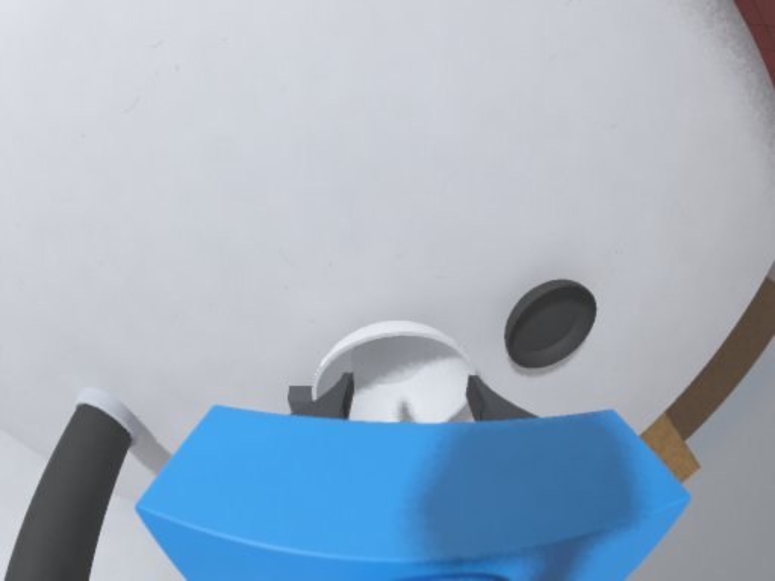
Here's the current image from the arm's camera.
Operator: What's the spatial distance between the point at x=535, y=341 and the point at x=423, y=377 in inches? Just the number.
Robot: 3.9
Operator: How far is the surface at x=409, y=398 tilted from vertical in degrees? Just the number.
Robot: 40
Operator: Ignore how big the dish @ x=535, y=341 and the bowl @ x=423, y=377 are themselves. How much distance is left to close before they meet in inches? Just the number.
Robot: 1.4
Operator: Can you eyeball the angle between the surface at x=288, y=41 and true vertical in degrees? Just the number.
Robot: 90
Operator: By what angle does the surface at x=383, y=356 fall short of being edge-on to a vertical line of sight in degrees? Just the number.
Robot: 90
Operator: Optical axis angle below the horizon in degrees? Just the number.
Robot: 58
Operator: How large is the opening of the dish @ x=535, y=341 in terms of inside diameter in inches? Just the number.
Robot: 3.1
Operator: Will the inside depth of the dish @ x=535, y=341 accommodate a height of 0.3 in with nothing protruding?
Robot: Yes
